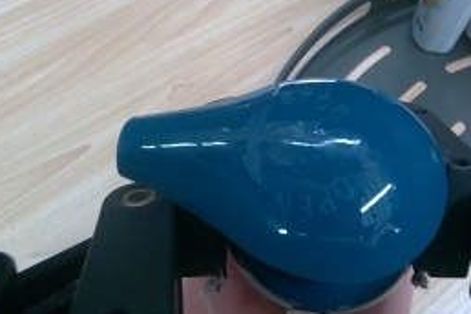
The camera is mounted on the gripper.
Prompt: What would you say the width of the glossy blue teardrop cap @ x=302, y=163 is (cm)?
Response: 3.5 centimeters

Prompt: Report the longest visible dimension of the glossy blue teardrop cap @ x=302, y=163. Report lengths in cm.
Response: 5.9 centimeters

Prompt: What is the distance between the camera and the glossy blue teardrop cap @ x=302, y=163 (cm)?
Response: 7.0 centimeters

